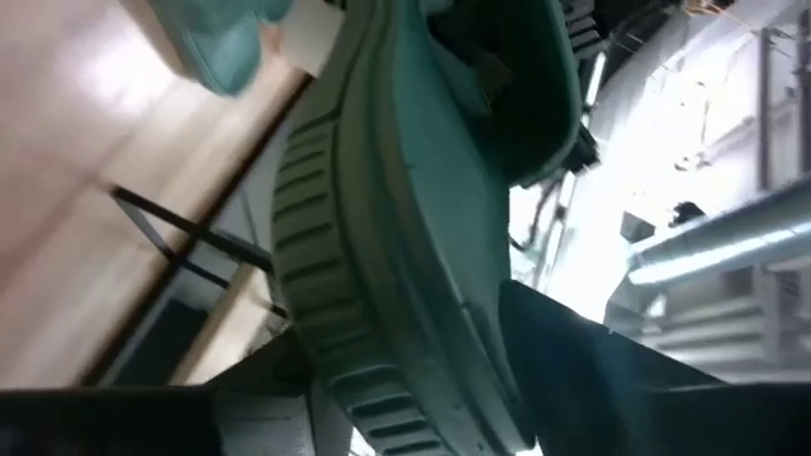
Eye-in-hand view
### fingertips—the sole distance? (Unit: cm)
About 3.7 cm.

